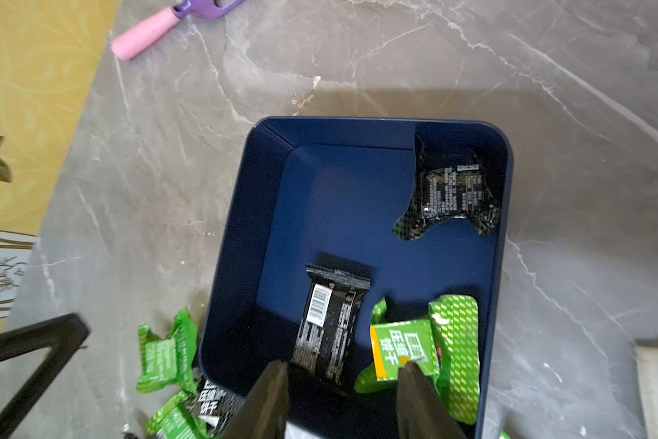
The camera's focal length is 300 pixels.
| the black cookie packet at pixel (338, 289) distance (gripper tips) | 137 mm. |
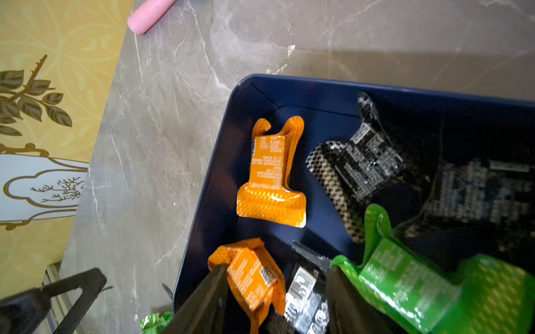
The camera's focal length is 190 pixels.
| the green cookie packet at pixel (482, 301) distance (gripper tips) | 105 mm. |
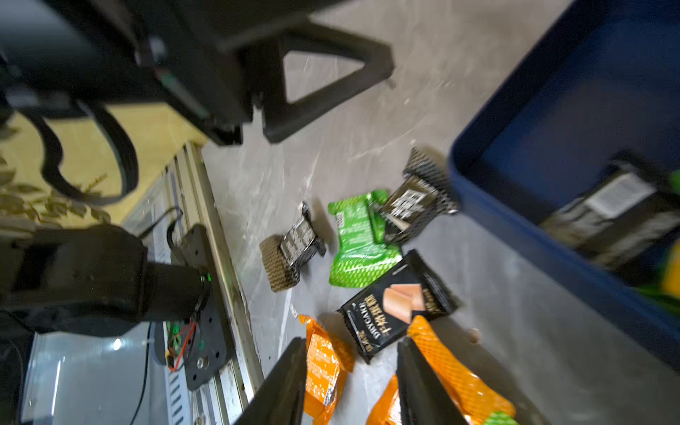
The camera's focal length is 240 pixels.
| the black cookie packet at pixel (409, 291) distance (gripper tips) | 101 mm. |
